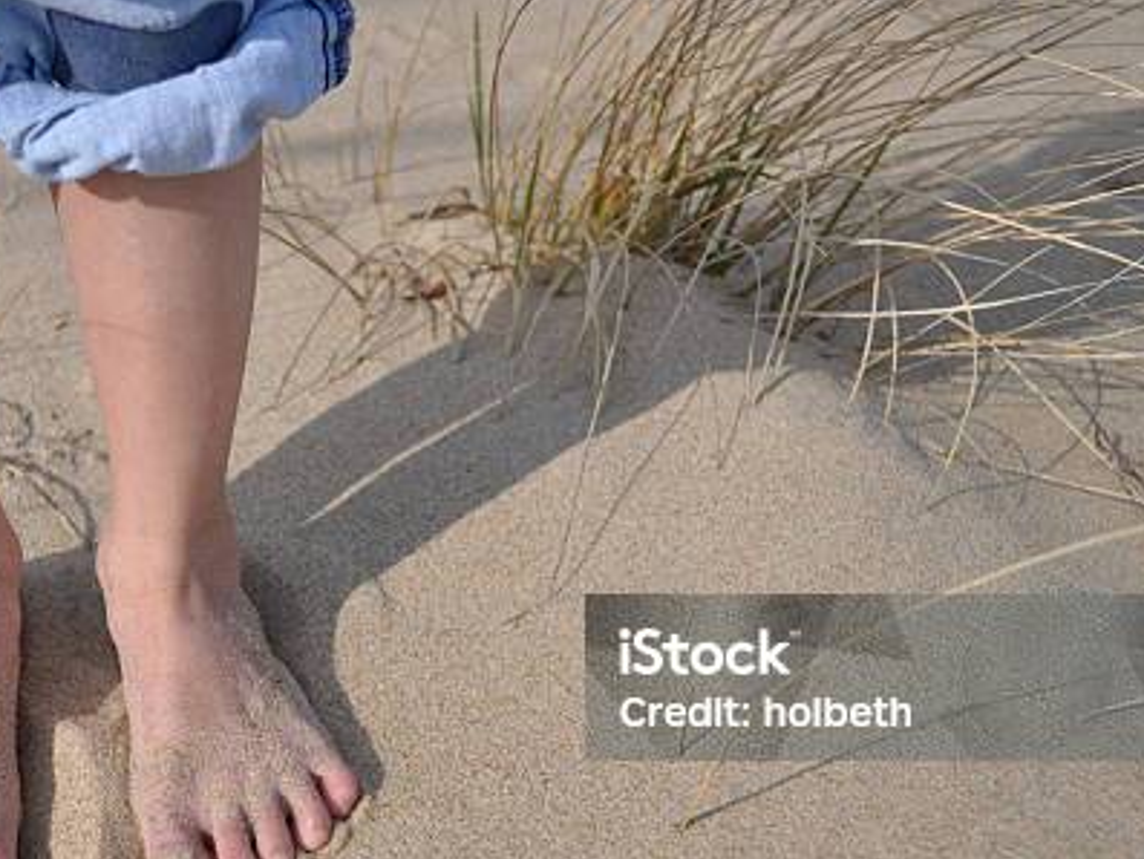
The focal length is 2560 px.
depth of pixel x=992, y=456:
1.4 m
less depth (pixel x=450, y=324 vs pixel x=73, y=15):
pixel x=73, y=15
depth at the rolled-up jeans cuff at x=191, y=99:
1.1 m
depth to pixel x=713, y=655:
1.3 m
